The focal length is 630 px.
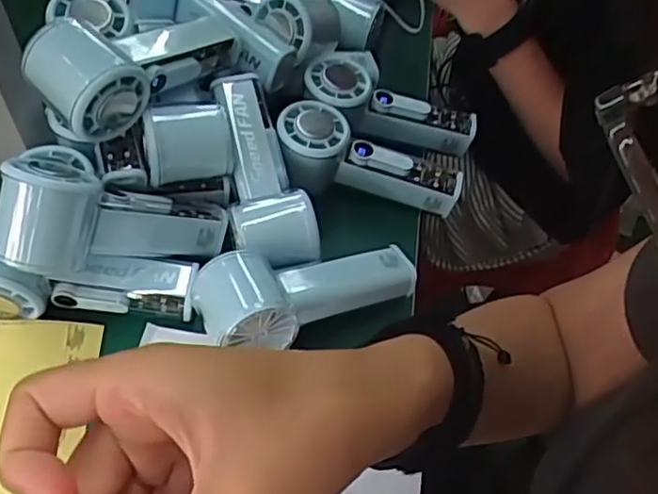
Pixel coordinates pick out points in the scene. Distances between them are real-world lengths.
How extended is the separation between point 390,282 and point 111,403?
11.28 inches

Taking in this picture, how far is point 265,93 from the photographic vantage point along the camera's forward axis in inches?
20.56

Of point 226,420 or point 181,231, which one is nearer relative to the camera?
point 226,420

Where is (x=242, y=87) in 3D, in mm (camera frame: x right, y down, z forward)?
(-67, -123, 484)

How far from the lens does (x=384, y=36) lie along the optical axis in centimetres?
65.2

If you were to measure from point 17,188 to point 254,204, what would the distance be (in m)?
0.159

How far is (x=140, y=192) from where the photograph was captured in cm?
43.4

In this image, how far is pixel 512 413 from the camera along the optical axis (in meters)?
0.360

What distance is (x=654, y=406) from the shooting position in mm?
253

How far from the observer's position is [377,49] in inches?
25.48

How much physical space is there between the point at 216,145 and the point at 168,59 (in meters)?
0.066

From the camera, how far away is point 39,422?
7.42 inches

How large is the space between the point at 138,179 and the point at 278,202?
9.9cm

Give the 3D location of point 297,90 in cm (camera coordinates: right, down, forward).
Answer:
(-2.8, -14.2, 57.3)

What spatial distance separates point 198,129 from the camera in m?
0.446

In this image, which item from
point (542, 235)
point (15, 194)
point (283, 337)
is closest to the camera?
point (15, 194)

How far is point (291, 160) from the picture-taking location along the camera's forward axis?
0.485 meters

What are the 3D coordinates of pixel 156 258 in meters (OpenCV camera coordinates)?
(-0.122, 0.008, 0.446)

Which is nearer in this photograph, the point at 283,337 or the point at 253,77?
the point at 283,337

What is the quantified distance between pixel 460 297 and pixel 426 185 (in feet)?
1.563

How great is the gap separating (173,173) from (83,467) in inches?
10.69

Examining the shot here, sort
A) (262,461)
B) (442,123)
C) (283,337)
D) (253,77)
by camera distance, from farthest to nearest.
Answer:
(442,123) → (253,77) → (283,337) → (262,461)

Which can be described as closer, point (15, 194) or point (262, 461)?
point (262, 461)
